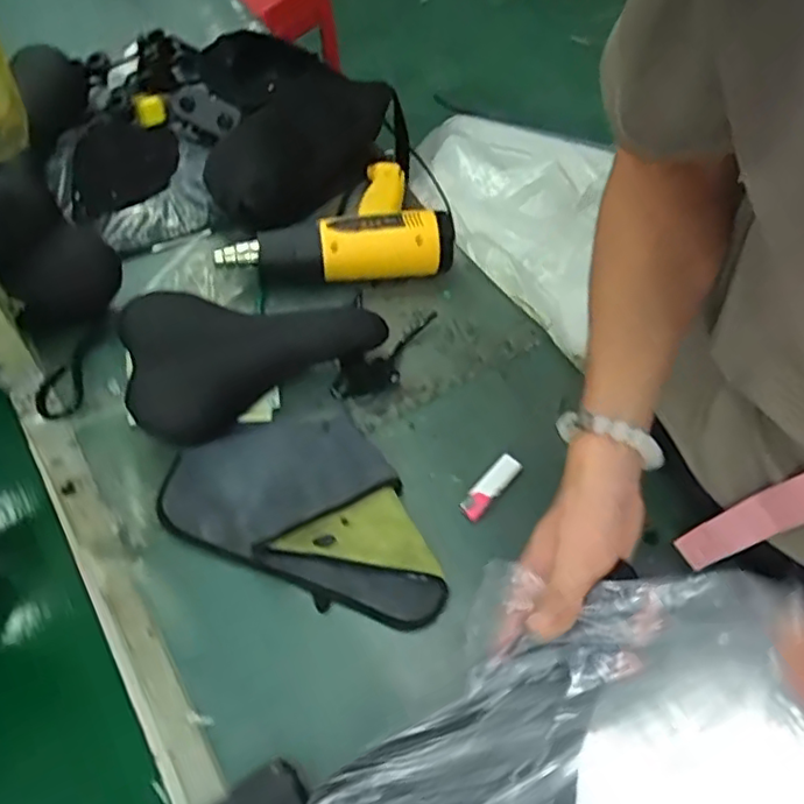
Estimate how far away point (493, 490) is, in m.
0.68
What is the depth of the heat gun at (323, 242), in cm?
83.1
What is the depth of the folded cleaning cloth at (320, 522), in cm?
66.0
